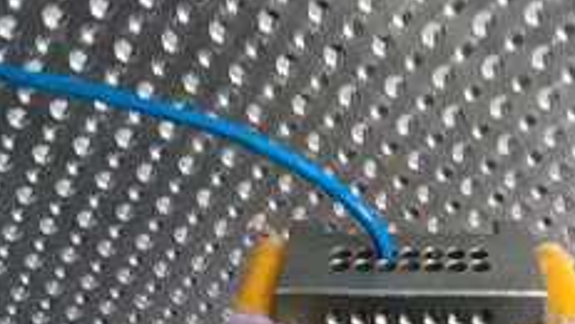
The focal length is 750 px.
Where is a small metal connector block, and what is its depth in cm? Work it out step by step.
Pixel: (454, 292)
Edges: (277, 290), (543, 290)
Size in the image = 543 − 277 = 266 px
Physical size ≈ 4.0 cm
Depth = focal length × physical size ÷ size in the image = 750 × 4.0 ÷ 266 = 11.3 cm
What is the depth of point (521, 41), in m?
0.293
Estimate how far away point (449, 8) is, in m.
0.285
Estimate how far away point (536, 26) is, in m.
0.289
